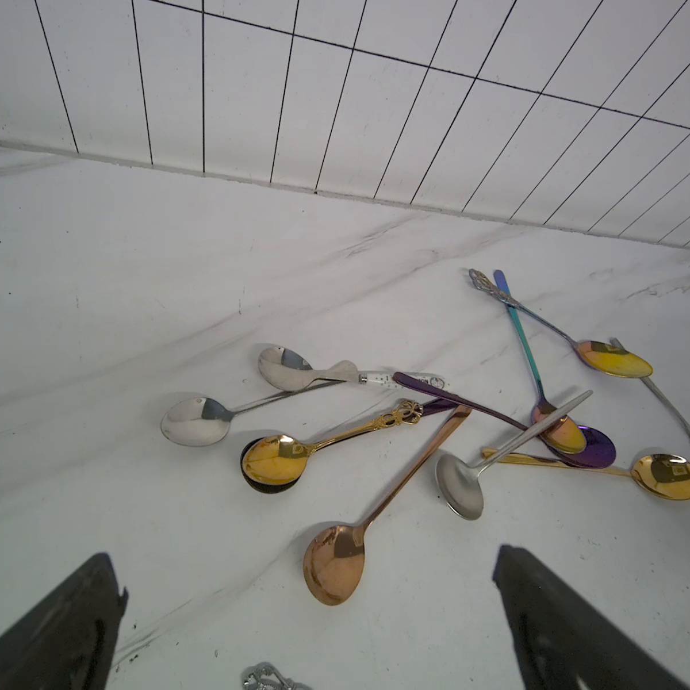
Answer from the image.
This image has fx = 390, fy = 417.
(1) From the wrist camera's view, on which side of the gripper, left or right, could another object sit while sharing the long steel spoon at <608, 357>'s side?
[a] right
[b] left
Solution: [a]
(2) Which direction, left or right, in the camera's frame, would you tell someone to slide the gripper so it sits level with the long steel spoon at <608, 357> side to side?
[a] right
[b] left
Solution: [a]
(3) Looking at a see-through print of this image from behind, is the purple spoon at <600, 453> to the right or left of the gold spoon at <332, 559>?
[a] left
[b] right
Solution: [a]
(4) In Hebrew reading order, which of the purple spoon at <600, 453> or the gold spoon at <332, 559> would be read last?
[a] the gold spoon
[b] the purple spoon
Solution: [a]
